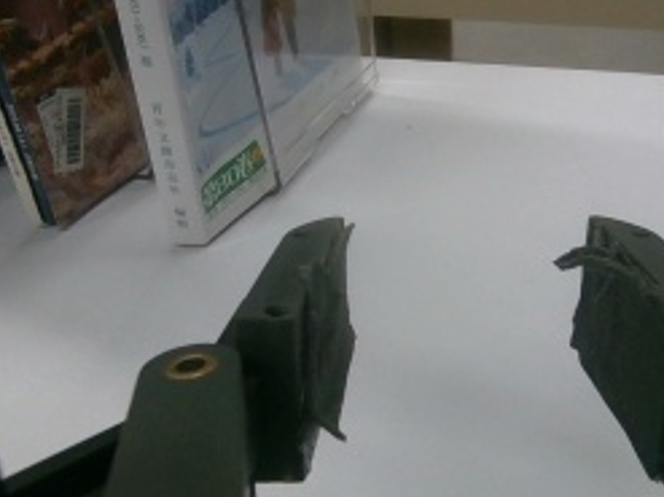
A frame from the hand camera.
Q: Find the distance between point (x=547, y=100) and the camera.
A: Its depth is about 35.4 cm.
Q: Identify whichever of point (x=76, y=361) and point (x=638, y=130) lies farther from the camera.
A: Point (x=638, y=130) is the farther one.
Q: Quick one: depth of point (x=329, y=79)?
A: Depth: 34.3 cm.
